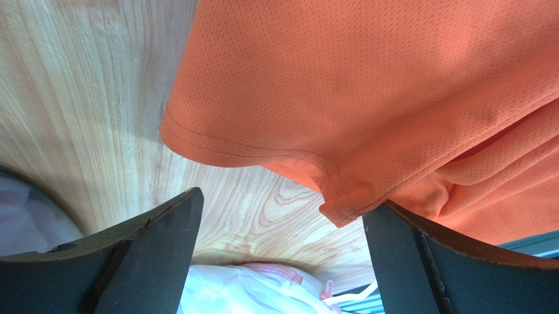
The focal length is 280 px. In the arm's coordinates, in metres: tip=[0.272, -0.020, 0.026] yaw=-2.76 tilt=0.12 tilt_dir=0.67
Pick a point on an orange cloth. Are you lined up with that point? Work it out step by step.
Orange cloth: pixel (383, 97)
Going straight down, the gripper lands at: (286, 167)
Error right in the picture ≈ 0.038 m
Error up in the picture ≈ 0.059 m
Picture right, in the arm's axes = (cos(yaw), sin(yaw)) = (cos(-2.76), sin(-2.76)) = (-0.928, -0.372)
Picture up, in the arm's axes = (-sin(yaw), cos(yaw)) = (0.372, -0.928)
Move = error right · picture right + error up · picture up = 0.038 · (-0.928, -0.372) + 0.059 · (0.372, -0.928) = (-0.013, -0.069) m
Target = tip + move = (0.272, -0.020) + (-0.013, -0.069) = (0.259, -0.089) m
Length of the move = √((-0.013)² + (-0.069)²) = 0.070 m
Lined up (within 0.02 m)? 0.070 ≥ 0.02, so no
